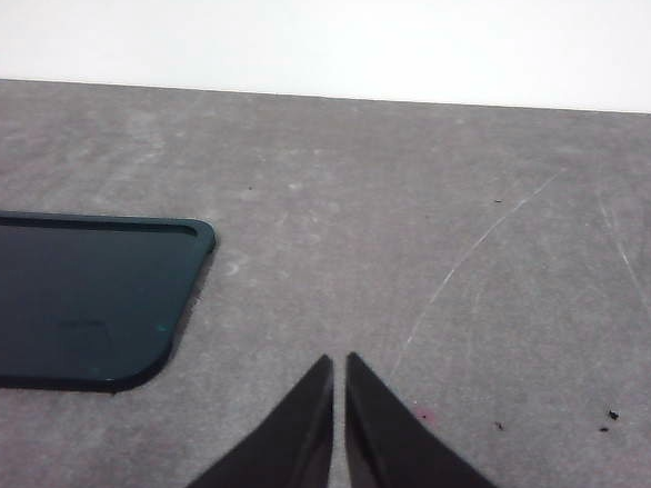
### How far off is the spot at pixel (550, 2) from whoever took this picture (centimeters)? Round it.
62 cm

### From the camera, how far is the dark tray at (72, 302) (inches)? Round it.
12 in

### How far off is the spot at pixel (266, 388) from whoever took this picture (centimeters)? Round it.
26 cm

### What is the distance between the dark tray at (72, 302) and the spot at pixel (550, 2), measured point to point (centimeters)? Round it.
63 cm

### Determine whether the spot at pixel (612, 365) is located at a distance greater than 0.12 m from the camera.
yep

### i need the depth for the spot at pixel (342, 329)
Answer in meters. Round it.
0.30 m

